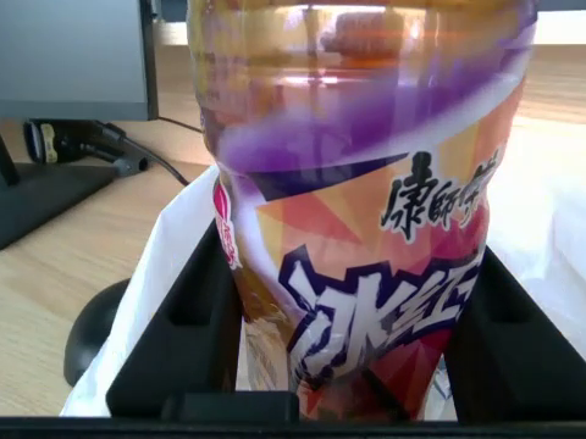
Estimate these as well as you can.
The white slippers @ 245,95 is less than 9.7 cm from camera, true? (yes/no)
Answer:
not visible
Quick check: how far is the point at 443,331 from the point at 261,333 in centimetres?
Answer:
~3.9 cm
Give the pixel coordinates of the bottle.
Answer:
405,281
